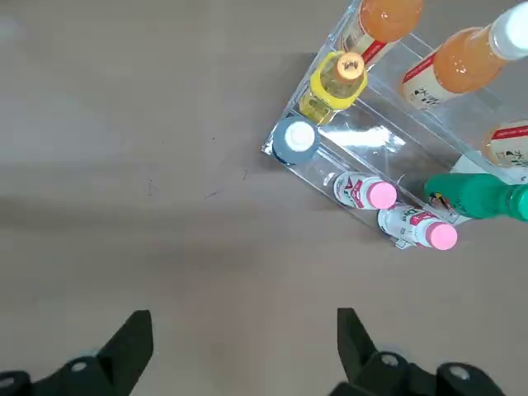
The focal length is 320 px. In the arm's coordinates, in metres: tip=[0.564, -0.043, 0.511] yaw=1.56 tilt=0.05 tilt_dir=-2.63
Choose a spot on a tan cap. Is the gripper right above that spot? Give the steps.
Tan cap: at (351, 63)
Where the gripper would land: (267, 207)
Offset right in the picture ≈ 0.094 m
Offset up in the picture ≈ 0.181 m
Picture right, in the arm's axes = (cos(yaw), sin(yaw)) = (cos(1.56), sin(1.56)) = (0.011, 1.000)
Picture up, in the arm's axes = (-sin(yaw), cos(yaw)) = (-1.000, 0.011)
Move = offset right × picture right + offset up × picture up = 0.094 × (0.011, 1.000) + 0.181 × (-1.000, 0.011) = (-0.180, 0.096) m
Goal = tip + move = (0.564, -0.043) + (-0.180, 0.096) = (0.384, 0.053) m
Length of the move = √((-0.180)² + 0.096²) = 0.204 m
Lined up (within 0.02 m)? 0.204 ≥ 0.02, so no
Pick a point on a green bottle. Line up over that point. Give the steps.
Green bottle: at (477, 195)
Where the gripper would land: (267, 207)
Offset right in the picture ≈ 0.287 m
Offset up in the picture ≈ 0.037 m
Picture right, in the arm's axes = (cos(yaw), sin(yaw)) = (cos(1.56), sin(1.56)) = (0.011, 1.000)
Picture up, in the arm's axes = (-sin(yaw), cos(yaw)) = (-1.000, 0.011)
Move = offset right × picture right + offset up × picture up = 0.287 × (0.011, 1.000) + 0.037 × (-1.000, 0.011) = (-0.034, 0.287) m
Goal = tip + move = (0.564, -0.043) + (-0.034, 0.287) = (0.530, 0.244) m
Length of the move = √((-0.034)² + 0.287²) = 0.289 m
Already lined up (within 0.02 m)? 0.289 ≥ 0.02, so no
